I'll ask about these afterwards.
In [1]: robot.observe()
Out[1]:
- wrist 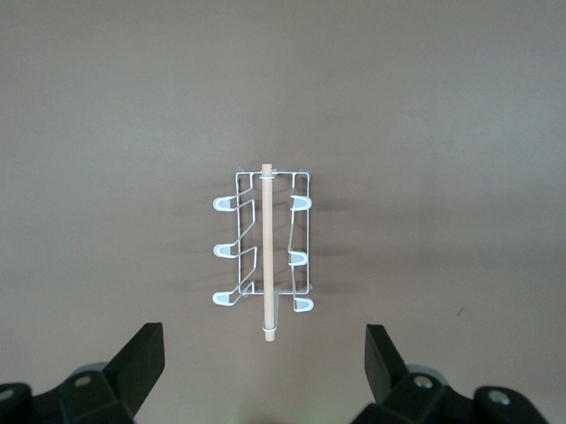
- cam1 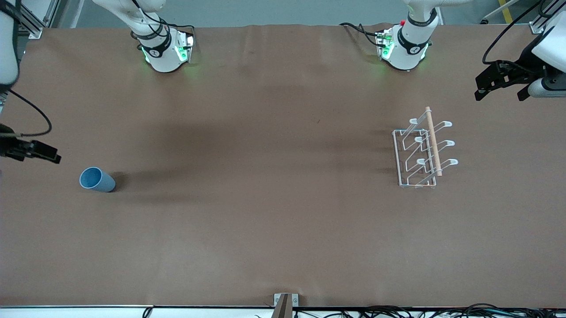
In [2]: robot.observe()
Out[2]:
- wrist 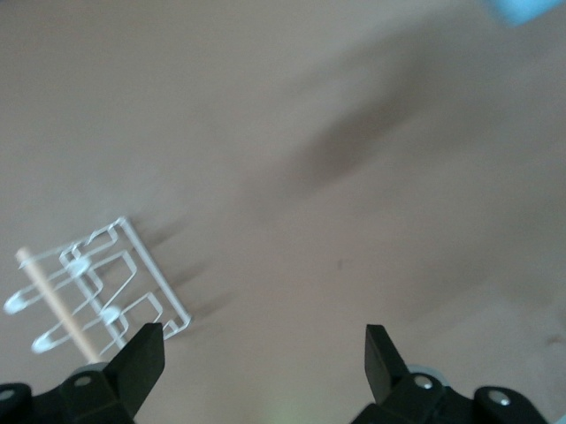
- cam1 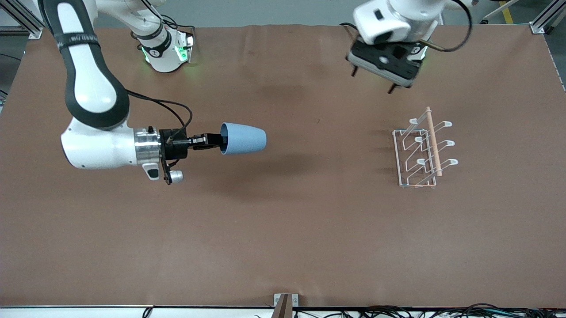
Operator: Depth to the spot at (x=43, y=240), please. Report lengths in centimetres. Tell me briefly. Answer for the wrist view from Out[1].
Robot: About 65.4 centimeters from the camera.
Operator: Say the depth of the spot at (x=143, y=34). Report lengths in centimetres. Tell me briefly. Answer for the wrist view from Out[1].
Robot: Its depth is about 60.0 centimeters.
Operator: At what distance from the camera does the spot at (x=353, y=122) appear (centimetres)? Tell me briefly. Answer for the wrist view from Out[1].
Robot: The camera is 61.5 centimeters from the spot at (x=353, y=122).
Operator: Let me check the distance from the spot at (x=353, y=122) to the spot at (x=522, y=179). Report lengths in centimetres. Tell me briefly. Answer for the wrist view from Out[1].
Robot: approx 33.1 centimeters
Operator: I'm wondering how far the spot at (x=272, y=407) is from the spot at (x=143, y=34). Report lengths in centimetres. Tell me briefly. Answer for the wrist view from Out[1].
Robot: It comes to 75.3 centimeters.
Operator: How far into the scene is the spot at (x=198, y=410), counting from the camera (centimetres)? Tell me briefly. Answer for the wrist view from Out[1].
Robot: 70.0 centimeters from the camera.
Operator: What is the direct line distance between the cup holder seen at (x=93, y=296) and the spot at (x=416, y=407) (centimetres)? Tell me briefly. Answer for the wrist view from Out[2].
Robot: About 66.5 centimeters, straight-line.
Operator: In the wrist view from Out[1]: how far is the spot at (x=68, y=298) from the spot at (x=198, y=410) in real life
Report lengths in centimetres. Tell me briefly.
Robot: Straight line: 34.6 centimeters.
